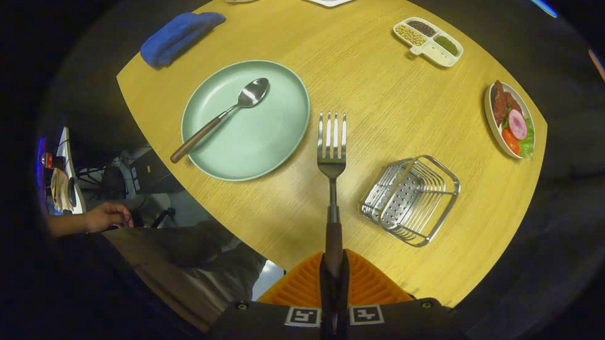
The distance from the camera to the surface at (385, 287) is 3 inches.
From the look of it, the pale green plate at (272, 144) is 11 inches from the camera.
The distance between the lens and the surface at (438, 117) is 11 inches.
The surface at (424, 253) and the pale green plate at (272, 144) are 13 inches apart.
From the viewpoint of this photo, the spoon at (226, 114) is 11 inches away.
The Euclidean distance from the surface at (385, 287) to the spoon at (226, 114) measures 12 inches.
In the comparison between the surface at (320, 282) and the surface at (424, 253), the closer to the camera is the surface at (320, 282).
